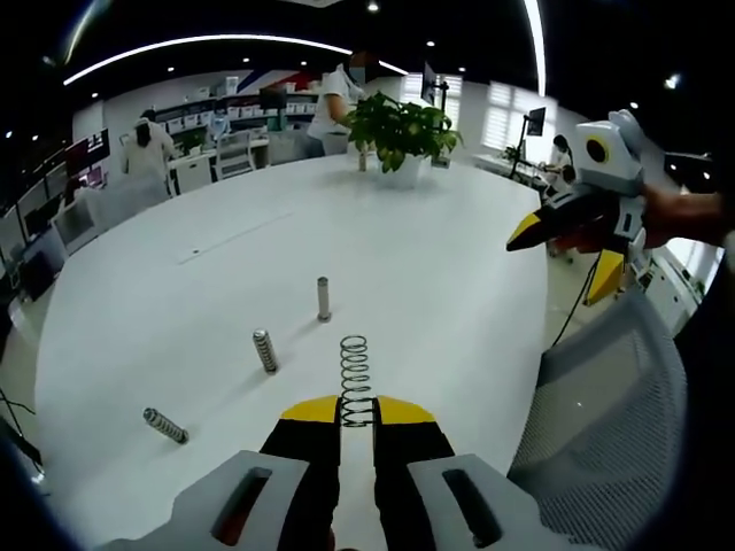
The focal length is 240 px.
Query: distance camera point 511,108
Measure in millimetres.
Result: About 3281 mm
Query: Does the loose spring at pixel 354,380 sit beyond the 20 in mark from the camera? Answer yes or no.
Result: No
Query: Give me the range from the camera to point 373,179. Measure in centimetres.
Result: About 84.3 cm
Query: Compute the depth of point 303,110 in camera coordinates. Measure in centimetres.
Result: About 437.6 cm
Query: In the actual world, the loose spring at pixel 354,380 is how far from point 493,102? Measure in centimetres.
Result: About 590.2 cm
